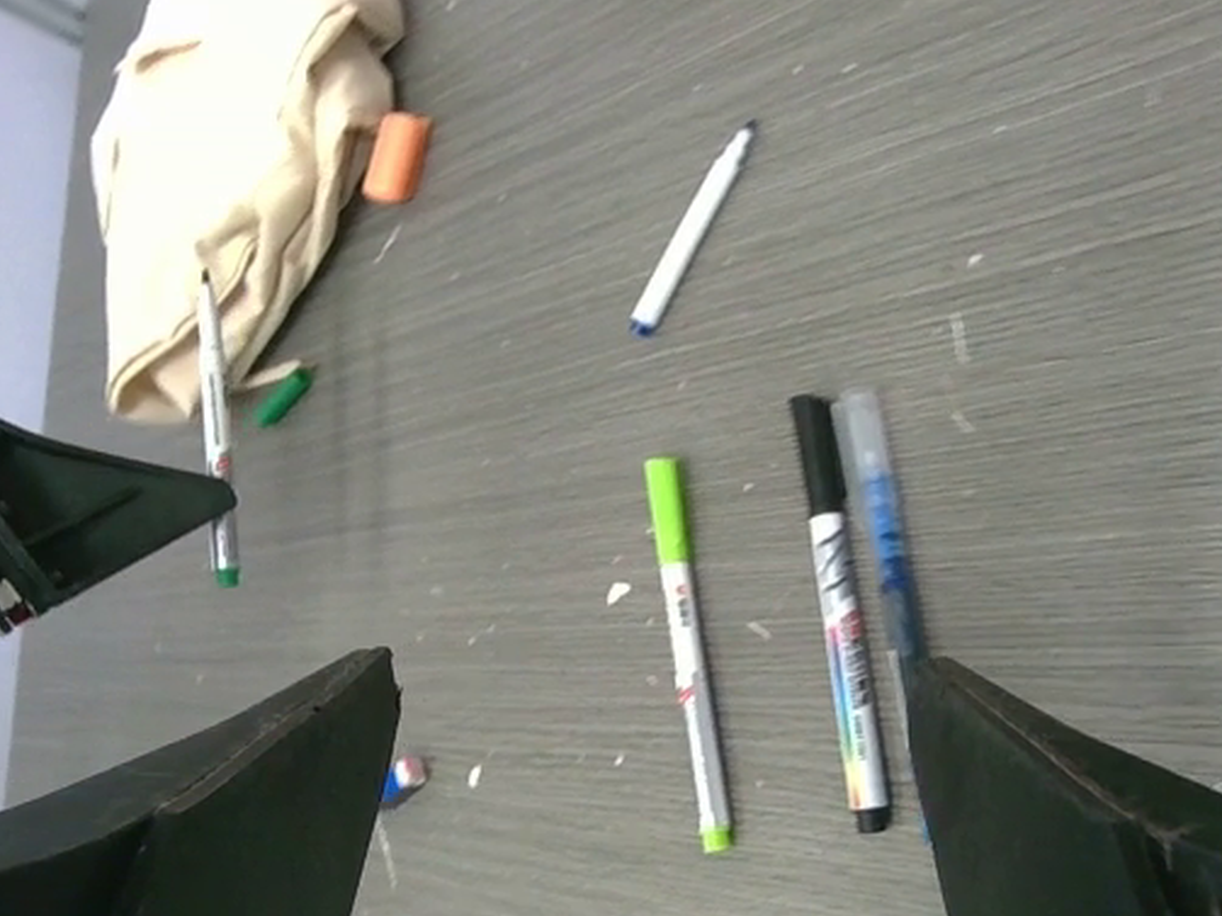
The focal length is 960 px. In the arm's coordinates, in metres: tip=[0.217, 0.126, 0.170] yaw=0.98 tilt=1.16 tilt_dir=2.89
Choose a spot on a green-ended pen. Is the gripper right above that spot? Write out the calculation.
Green-ended pen: pixel (666, 506)
Spot straight below the gripper: (996, 695)
Offset right in the image ≈ -0.109 m
Offset up in the image ≈ 0.070 m
Image right, in the arm's axes = (cos(yaw), sin(yaw)) = (cos(0.98), sin(0.98)) = (0.557, 0.830)
Image up, in the arm's axes = (-sin(yaw), cos(yaw)) = (-0.830, 0.557)
Move = offset right × image right + offset up × image up = -0.109 × (0.557, 0.830) + 0.070 × (-0.830, 0.557) = (-0.119, -0.051) m
New position = tip + move = (0.217, 0.126) + (-0.119, -0.051) = (0.098, 0.075) m
Length of the move = √((-0.119)² + (-0.051)²) = 0.129 m
Lined up (within 0.02 m)? 0.129 ≥ 0.02, so no
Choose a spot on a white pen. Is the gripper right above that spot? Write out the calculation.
White pen: pixel (666, 275)
Spot straight below the gripper: (996, 695)
Offset right in the image ≈ -0.111 m
Offset up in the image ≈ 0.159 m
Image right, in the arm's axes = (cos(yaw), sin(yaw)) = (cos(0.98), sin(0.98)) = (0.557, 0.830)
Image up, in the arm's axes = (-sin(yaw), cos(yaw)) = (-0.830, 0.557)
Move = offset right × image right + offset up × image up = -0.111 × (0.557, 0.830) + 0.159 × (-0.830, 0.557) = (-0.194, -0.004) m
New position = tip + move = (0.217, 0.126) + (-0.194, -0.004) = (0.023, 0.122) m
Length of the move = √((-0.194)² + (-0.004)²) = 0.194 m
Lined up (within 0.02 m)? 0.194 ≥ 0.02, so no
